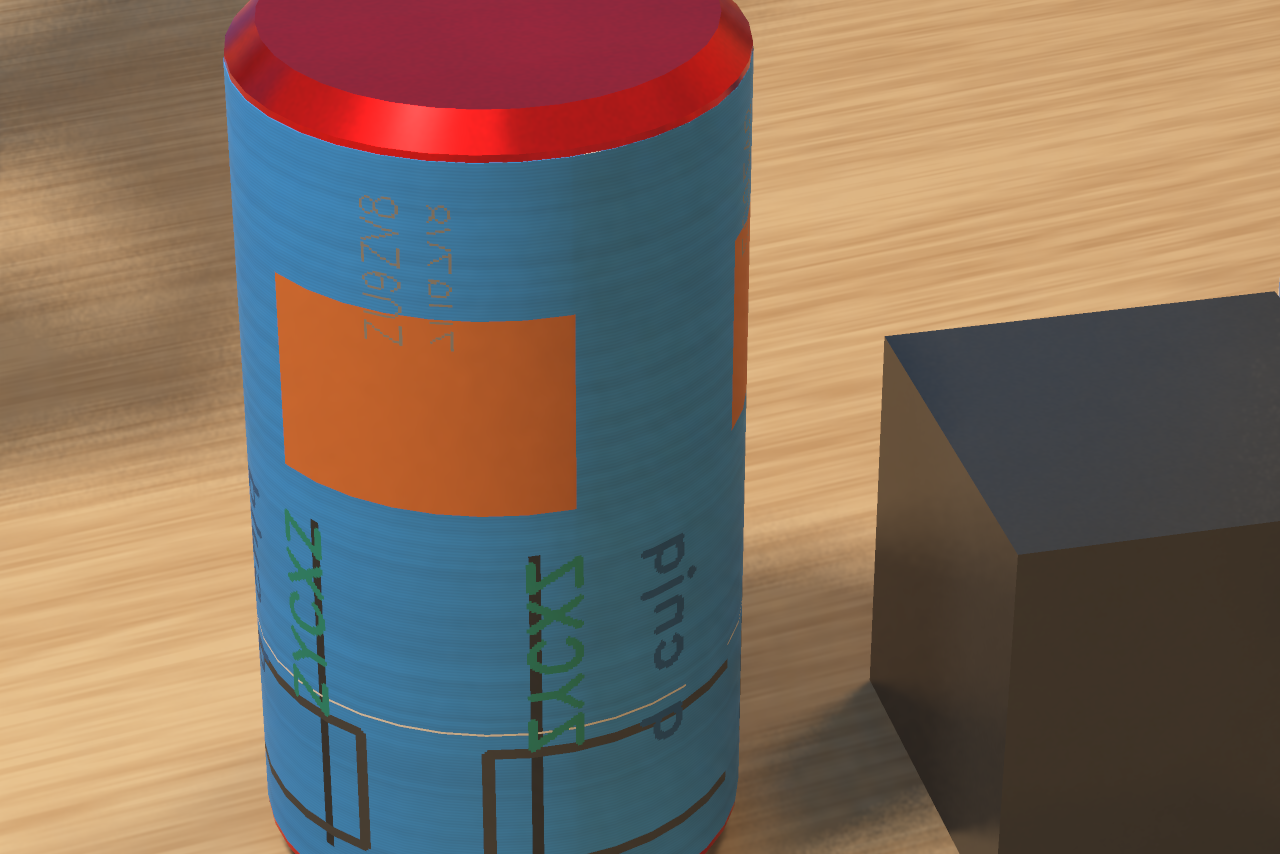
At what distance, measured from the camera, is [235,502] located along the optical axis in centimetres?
58.0

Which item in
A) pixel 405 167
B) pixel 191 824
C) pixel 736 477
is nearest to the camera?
pixel 405 167

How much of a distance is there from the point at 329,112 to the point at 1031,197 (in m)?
0.27

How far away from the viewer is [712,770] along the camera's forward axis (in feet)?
1.60

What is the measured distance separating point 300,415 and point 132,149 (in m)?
0.25

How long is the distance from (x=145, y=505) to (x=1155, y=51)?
0.832 ft

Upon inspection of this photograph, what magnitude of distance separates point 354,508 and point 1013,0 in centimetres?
33.5

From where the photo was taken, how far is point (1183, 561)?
0.47 metres

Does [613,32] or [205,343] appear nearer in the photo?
[613,32]

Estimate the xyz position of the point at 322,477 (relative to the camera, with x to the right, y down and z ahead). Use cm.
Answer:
(-4.0, 0.6, 45.3)

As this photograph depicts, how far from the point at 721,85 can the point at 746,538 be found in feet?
0.48

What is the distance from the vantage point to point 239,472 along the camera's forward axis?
1.928ft

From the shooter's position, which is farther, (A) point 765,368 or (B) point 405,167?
(A) point 765,368

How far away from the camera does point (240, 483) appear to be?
58.5 cm

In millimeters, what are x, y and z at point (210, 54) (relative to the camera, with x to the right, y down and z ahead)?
(-87, -75, 727)

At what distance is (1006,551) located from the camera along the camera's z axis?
463mm

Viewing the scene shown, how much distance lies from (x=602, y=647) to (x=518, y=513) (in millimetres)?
25

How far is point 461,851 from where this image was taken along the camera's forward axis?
47.4cm

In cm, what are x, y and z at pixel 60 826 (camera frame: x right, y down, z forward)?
(-8.1, 5.6, 50.5)

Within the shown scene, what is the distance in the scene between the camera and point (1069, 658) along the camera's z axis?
46.9 cm

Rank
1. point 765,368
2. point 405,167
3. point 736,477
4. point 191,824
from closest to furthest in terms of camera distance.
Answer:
point 405,167 → point 736,477 → point 191,824 → point 765,368

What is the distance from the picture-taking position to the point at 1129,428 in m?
0.49
